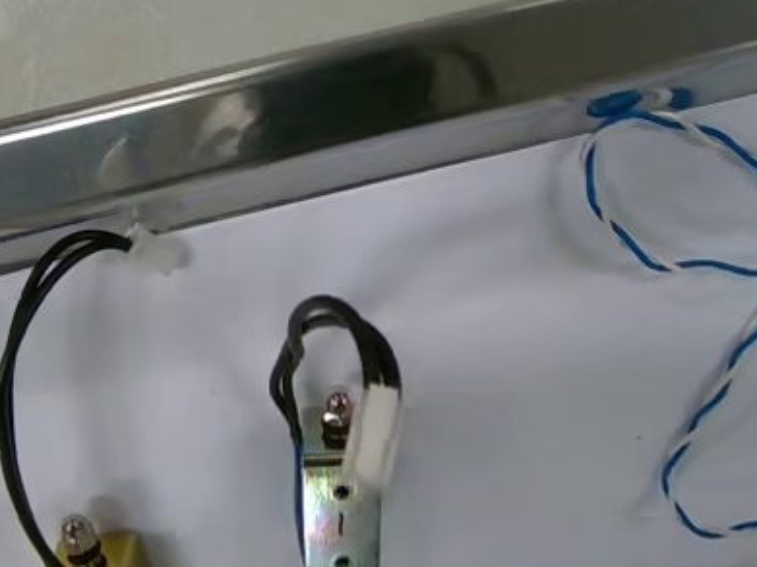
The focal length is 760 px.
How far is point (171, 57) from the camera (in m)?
0.117
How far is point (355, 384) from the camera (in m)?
0.136
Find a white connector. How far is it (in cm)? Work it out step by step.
Location: (372, 447)
Opposite edges: (363, 482), (387, 387)
Size in the image = sqrt((387 - 363)^2 + (482 - 387)^2) = 98 px
Actual size: about 1.7 cm
Depth = focal length * actual size / size in the image = 760 * 1.7 / 98 = 13.2 cm
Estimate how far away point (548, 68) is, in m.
0.091
